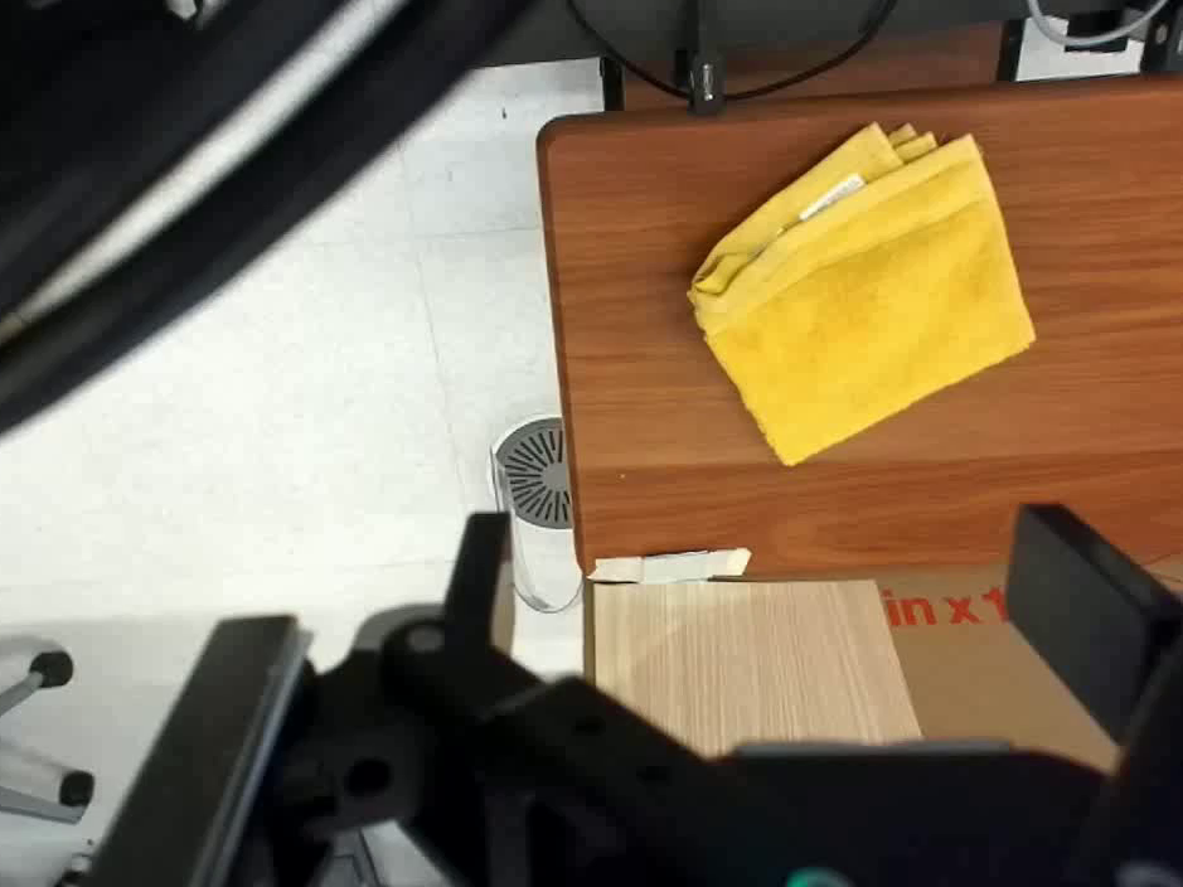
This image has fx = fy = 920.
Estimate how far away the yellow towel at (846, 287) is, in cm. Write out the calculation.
Physical span ≈ 18.2 cm
Endpoints: (715, 354), (999, 211)
Span in pixels = √((999 − 715)² + (354 − 211)²) = 318 px
Depth = focal length × physical span / span in pixels = 920 × 18.2 / 318 = 52.7 cm
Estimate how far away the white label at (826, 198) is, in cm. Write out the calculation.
Physical span ≈ 3.8 cm
Endpoints: (801, 214), (860, 179)
Span in pixels = √((860 − 801)² + (214 − 179)²) = 69 px
Depth = focal length × physical span / span in pixels = 920 × 3.8 / 69 = 50.7 cm
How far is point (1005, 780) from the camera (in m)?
0.090
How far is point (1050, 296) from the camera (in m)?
0.579
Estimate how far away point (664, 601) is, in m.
0.707
